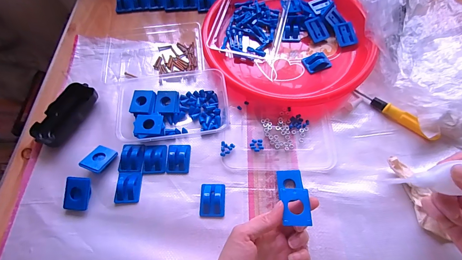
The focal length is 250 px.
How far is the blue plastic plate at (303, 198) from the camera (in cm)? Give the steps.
Opposite edges: (295, 188), (295, 226)
Physical size: about 4.3 cm
Size in the image = 226 - 188 = 38 px
Depth = focal length * physical size / size in the image = 250 * 4.3 / 38 = 28.3 cm
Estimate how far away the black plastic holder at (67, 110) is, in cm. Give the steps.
Opposite edges: (89, 86), (39, 142)
Physical size: about 12.3 cm
Size in the image = sqrt((89 - 39)^2 + (142 - 86)^2) = 75 px
Depth = focal length * physical size / size in the image = 250 * 12.3 / 75 = 41.0 cm
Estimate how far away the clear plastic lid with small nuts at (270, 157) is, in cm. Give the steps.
Opposite edges: (224, 140), (335, 145)
Physical size: about 17.1 cm
Size in the image = sqrt((335 - 224)^2 + (145 - 140)^2) = 111 px
Depth = focal length * physical size / size in the image = 250 * 17.1 / 111 = 38.5 cm
